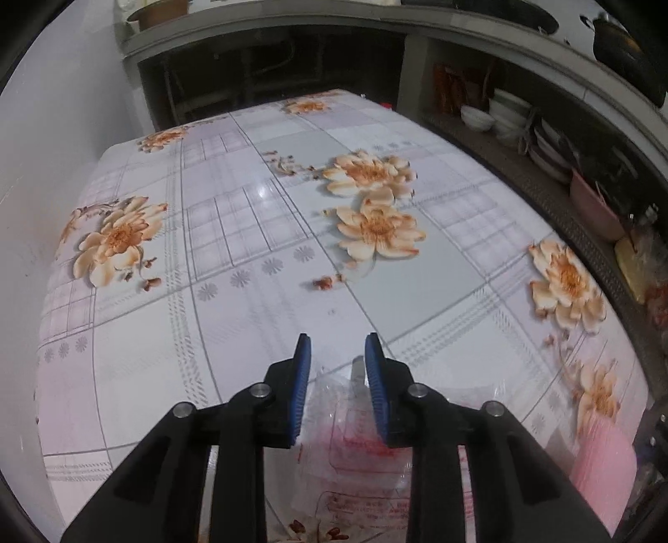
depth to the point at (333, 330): 6 inches
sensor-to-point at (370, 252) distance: 7 inches
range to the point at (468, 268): 7 inches
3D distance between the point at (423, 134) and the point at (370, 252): 11 inches
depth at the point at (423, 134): 13 inches
